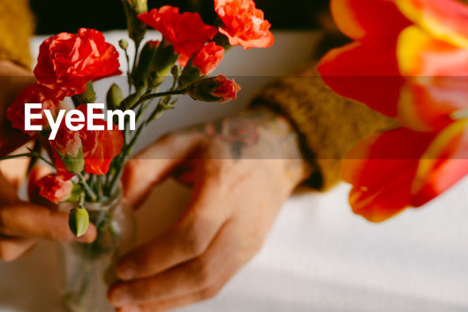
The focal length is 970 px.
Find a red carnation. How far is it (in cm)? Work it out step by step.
Position in the image: (74, 62)
Edges: (33, 73), (115, 49)
Size in the image = √((115 − 33)² + (73 − 49)²) = 85 px
Actual size ≈ 3.9 cm
Distance from the camera = focal length × actual size ÷ size in the image = 970 × 3.9 ÷ 85 = 44.5 cm
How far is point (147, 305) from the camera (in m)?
0.651
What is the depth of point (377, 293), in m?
0.677
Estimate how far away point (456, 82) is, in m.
0.374
